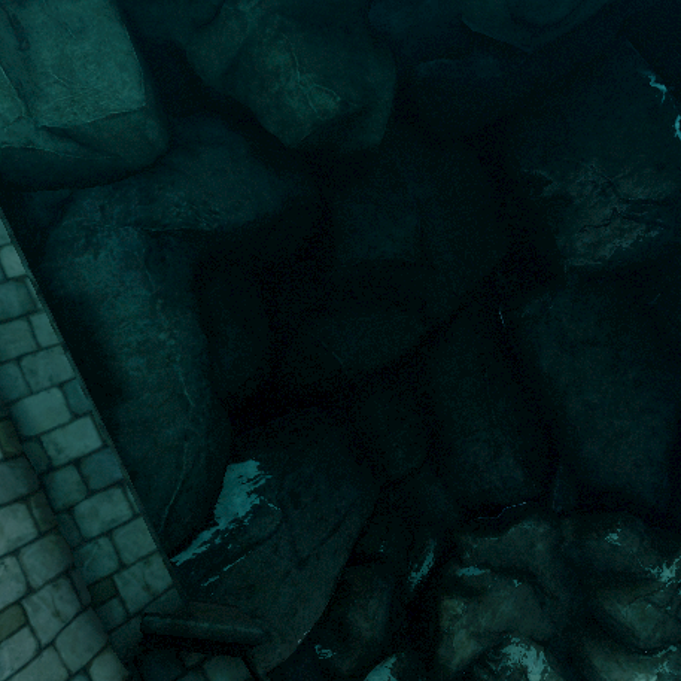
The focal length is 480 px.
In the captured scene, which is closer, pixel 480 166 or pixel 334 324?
pixel 334 324

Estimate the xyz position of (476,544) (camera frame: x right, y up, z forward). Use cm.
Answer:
(311, -478, 1103)

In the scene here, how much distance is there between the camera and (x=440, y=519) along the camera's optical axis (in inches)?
460

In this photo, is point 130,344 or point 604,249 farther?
point 604,249

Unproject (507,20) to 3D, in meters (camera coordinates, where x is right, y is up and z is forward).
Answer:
(2.38, 4.61, 7.47)

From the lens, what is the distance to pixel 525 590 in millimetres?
10689

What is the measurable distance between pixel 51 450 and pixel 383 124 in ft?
18.8

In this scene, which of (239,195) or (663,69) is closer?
(239,195)

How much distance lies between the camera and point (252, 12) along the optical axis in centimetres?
557

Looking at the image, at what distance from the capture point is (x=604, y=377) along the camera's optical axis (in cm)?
1077

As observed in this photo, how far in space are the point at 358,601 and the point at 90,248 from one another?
8.76m

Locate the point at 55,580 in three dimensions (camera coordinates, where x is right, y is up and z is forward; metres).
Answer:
(-2.18, -1.84, 3.38)

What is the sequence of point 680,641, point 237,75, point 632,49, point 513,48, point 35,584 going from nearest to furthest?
point 35,584 < point 237,75 < point 513,48 < point 680,641 < point 632,49

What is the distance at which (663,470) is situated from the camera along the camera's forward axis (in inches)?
433

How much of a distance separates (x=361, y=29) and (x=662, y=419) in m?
10.0

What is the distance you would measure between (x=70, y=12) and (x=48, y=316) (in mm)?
3012

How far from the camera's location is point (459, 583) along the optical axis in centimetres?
1071

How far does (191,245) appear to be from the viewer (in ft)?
20.5

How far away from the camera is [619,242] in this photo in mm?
10775

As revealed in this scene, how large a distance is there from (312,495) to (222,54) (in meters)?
7.07

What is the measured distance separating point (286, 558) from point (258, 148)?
6524mm

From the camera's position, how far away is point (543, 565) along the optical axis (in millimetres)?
10877

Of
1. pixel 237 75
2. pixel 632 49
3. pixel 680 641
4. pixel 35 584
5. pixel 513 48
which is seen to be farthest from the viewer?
pixel 632 49
